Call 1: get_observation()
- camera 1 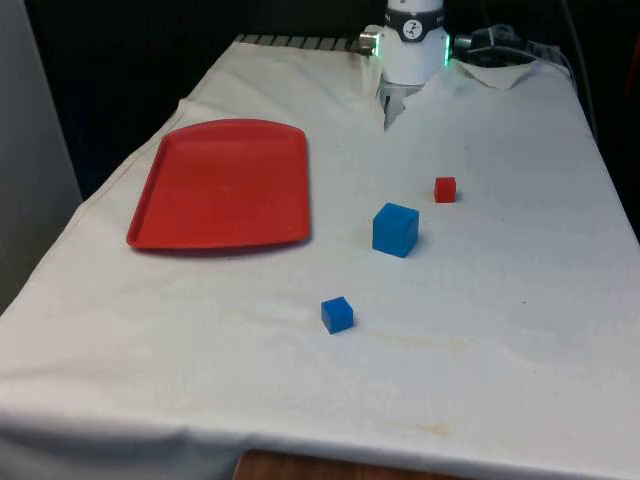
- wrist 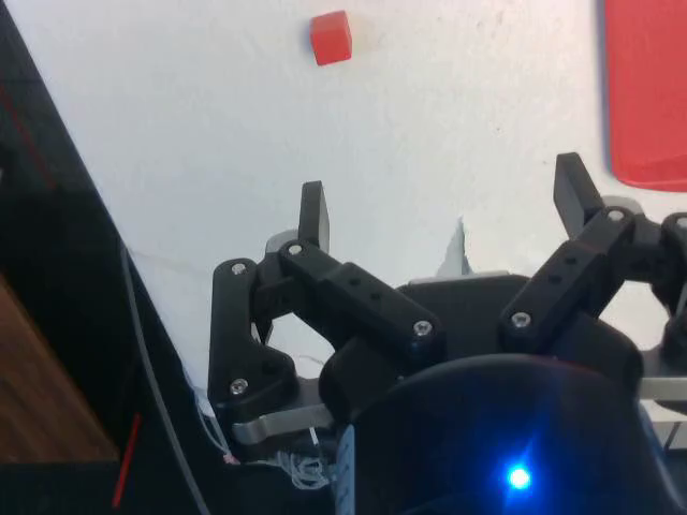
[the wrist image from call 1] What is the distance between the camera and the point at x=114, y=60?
57.7 centimetres
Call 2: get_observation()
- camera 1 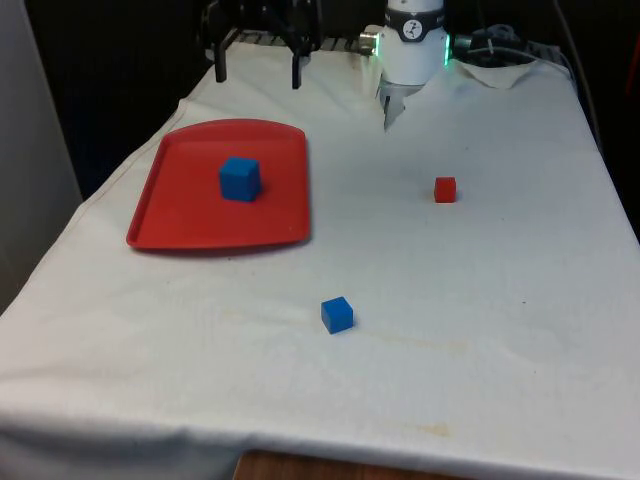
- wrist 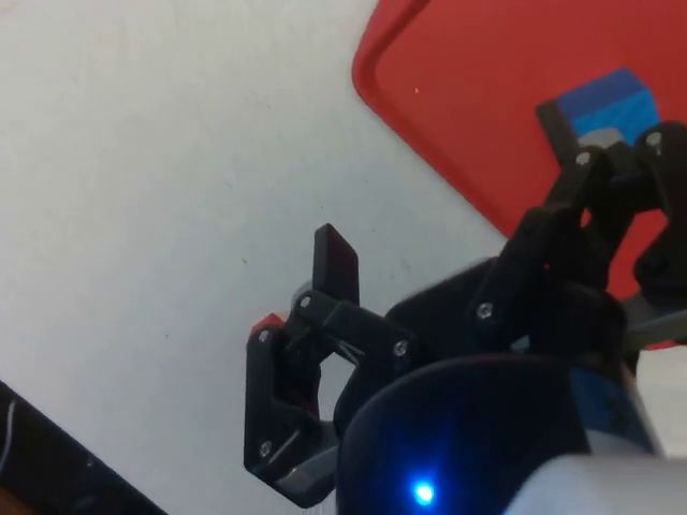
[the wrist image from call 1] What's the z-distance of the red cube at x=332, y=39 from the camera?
52.6 centimetres
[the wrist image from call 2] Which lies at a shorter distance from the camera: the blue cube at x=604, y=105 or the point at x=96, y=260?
the blue cube at x=604, y=105
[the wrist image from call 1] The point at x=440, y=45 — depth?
55.7 centimetres
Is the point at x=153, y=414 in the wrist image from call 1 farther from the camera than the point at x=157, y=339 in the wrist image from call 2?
yes
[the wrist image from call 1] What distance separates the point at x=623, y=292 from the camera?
76.9 centimetres
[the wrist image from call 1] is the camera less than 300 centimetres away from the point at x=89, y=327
yes
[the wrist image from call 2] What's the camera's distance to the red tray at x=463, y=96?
45.7 centimetres
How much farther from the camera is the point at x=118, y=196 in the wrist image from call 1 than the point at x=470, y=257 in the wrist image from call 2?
15.6 centimetres
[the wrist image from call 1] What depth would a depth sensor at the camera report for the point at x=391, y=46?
55.9 centimetres
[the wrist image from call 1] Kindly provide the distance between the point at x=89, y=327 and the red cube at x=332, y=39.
124.7 centimetres
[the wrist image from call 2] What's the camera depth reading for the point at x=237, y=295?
56.9 centimetres
